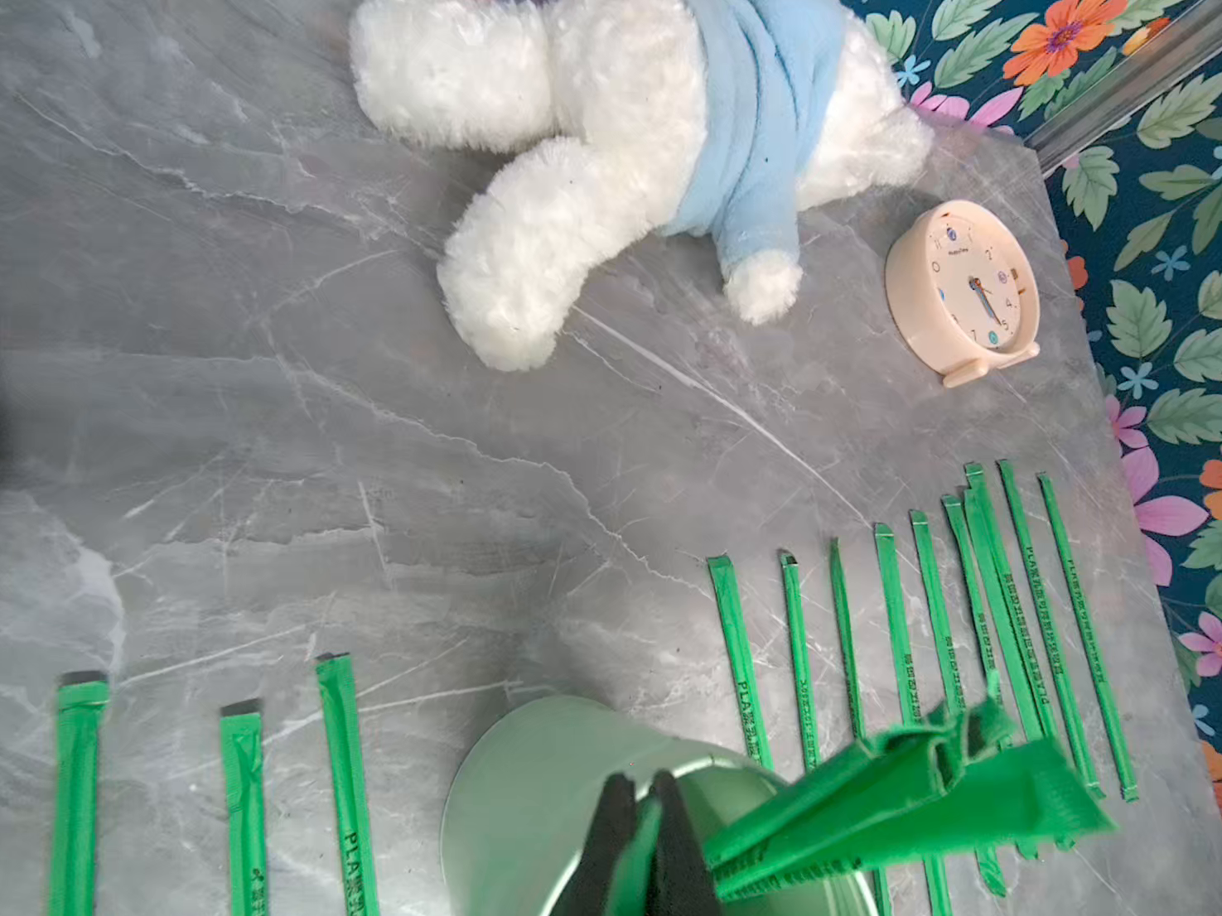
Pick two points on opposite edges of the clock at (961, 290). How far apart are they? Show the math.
True size ≈ 12.1 cm
Endpoints: (930, 211), (992, 369)
Size in the image = √((992 - 930)² + (369 - 211)²) = 170 px
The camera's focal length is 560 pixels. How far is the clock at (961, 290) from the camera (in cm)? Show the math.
Distance from the camera = focal length · true size / size in the image = 560 · 12.1 / 170 = 39.9 cm
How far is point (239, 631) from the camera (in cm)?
23.2
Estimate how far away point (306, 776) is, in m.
0.23
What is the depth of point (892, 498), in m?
0.39
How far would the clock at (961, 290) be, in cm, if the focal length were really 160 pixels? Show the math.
Distance from the camera = focal length · true size / size in the image = 160 · 12.1 / 170 = 11.4 cm
